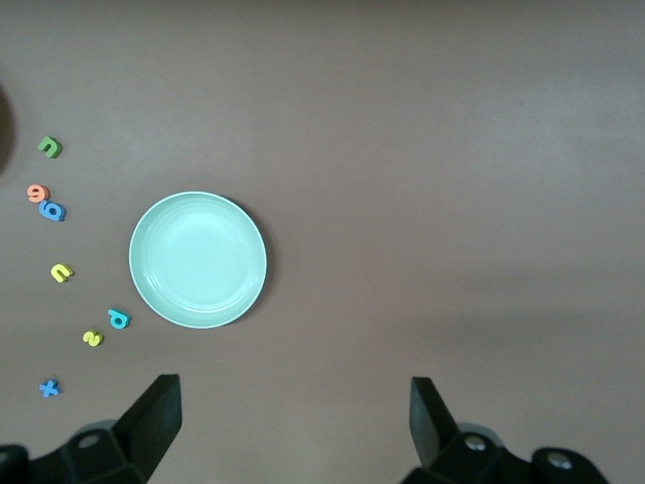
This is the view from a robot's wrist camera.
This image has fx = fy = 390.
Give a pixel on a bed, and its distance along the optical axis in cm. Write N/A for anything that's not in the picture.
N/A
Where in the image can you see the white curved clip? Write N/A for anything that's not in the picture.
N/A
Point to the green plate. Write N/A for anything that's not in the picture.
<198, 258>
